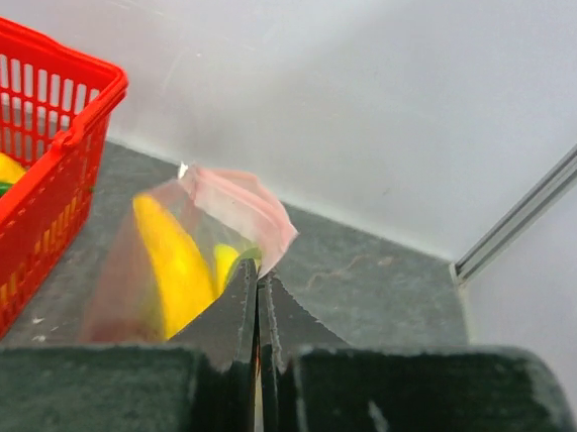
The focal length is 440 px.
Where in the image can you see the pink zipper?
[243,195]

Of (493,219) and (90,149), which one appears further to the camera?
(493,219)

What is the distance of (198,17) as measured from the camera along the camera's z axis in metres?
0.624

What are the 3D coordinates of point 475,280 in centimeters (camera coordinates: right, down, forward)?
(34.2, 11.8, 82.1)

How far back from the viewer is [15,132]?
1.777 ft

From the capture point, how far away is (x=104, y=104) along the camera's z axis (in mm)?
433

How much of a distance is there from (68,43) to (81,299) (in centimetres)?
41.2

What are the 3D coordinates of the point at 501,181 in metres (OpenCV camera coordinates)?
(0.349, -0.057, 0.736)

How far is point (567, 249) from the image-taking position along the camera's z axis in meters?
0.647

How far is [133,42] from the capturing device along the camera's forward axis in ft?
2.160

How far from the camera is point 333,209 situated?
810 mm

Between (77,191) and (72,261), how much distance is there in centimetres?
12.0

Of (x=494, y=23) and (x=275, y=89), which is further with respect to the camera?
(x=275, y=89)

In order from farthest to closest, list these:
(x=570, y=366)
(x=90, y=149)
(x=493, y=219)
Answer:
(x=493, y=219), (x=570, y=366), (x=90, y=149)

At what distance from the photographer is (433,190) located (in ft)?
2.510

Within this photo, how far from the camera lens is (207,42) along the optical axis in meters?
0.645

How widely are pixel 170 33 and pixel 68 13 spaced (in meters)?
0.160

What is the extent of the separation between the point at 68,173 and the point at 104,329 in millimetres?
200
